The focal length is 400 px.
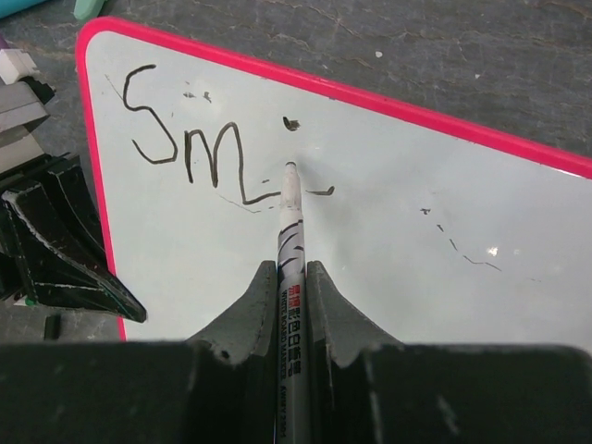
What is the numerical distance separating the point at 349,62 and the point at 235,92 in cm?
26.5

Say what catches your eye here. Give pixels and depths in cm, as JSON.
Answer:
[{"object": "slim white marker", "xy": [289, 223], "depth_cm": 14.3}]

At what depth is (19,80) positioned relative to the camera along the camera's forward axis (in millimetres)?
249

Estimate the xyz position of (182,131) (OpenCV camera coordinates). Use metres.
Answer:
(-0.056, -0.045, 0.198)

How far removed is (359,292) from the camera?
0.203m

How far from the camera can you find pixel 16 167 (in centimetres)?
26.5

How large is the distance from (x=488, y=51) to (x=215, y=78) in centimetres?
32.7

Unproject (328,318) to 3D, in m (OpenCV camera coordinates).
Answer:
(0.007, 0.021, 0.088)

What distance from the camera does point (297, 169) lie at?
17.8 cm

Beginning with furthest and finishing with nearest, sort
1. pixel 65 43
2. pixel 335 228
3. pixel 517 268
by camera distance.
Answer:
pixel 65 43 → pixel 335 228 → pixel 517 268

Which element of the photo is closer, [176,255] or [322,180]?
[322,180]

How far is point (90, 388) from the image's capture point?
0.101ft

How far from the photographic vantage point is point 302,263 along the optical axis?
131 mm

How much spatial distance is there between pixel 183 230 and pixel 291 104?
106 millimetres

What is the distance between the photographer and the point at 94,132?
22.2 cm

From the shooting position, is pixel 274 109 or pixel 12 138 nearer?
pixel 274 109

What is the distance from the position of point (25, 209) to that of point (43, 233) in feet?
0.064

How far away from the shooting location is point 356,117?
0.527ft
